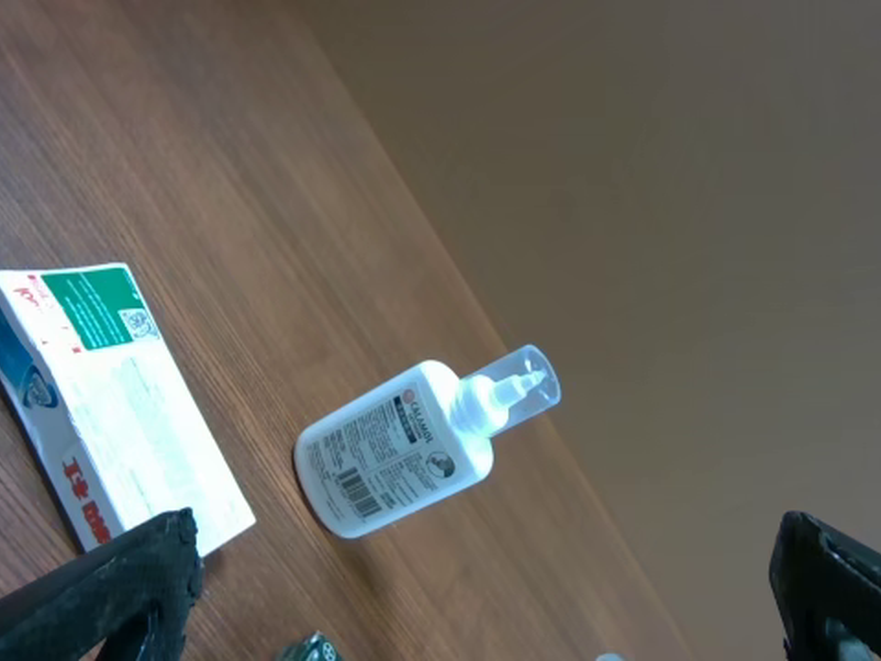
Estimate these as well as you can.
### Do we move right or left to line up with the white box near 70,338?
Left

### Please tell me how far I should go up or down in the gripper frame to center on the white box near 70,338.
2.2 centimeters down

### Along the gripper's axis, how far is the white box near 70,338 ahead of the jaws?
11.6 centimeters

